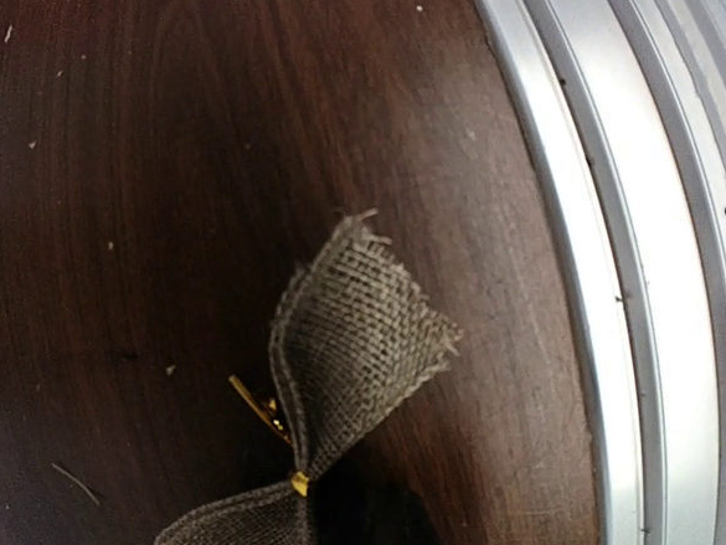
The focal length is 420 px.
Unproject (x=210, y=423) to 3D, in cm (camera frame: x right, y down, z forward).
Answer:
(-4.2, 4.0, 10.2)

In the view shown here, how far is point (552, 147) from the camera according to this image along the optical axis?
0.09m

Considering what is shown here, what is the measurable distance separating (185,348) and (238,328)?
1.7 cm

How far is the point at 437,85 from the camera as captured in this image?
0.322 feet

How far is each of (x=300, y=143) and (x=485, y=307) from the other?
61 millimetres

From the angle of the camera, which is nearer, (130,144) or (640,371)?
(640,371)

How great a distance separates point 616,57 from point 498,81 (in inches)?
1.47

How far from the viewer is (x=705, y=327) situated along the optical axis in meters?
0.09

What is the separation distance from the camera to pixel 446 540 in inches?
3.66

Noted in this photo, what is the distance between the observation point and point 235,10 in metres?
0.11

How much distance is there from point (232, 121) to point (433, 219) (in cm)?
6.0

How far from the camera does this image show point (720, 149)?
0.279ft

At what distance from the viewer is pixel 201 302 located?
0.10 metres

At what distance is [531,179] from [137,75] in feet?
0.40

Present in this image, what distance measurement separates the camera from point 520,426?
0.09 m

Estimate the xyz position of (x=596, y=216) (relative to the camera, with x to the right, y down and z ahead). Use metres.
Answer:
(0.057, -0.014, 0.091)

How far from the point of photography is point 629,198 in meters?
0.09

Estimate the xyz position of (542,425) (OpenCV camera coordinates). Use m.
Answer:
(0.044, 0.037, 0.091)

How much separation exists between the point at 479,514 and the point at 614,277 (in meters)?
0.07
